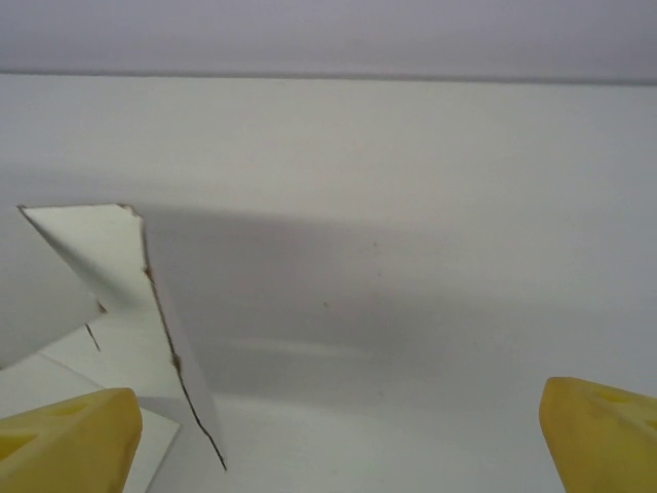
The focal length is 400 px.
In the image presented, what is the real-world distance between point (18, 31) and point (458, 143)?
59.8 cm

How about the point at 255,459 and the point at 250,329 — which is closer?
the point at 255,459

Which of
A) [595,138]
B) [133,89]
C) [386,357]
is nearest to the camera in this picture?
[386,357]

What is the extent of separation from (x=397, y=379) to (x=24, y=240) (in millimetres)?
370

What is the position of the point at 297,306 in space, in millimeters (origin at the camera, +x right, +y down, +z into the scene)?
(-27, 49, 328)

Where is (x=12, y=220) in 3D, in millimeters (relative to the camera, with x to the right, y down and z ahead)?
(-319, -26, 399)

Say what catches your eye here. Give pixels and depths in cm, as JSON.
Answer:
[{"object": "paper box", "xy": [104, 262], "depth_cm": 14.7}]

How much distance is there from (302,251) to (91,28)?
1.460 feet

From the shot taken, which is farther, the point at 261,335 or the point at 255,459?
the point at 261,335

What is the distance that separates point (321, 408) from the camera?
0.919ft

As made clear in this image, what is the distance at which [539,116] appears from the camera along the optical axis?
45.3 cm

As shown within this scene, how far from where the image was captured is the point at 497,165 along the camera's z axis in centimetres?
41.0

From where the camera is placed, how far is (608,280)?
0.327 m

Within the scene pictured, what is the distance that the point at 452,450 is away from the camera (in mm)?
261

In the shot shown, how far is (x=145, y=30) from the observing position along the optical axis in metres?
0.519

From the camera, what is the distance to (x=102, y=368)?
30.4 centimetres

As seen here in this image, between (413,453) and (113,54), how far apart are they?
61.1 centimetres

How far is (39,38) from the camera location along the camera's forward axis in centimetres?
54.5
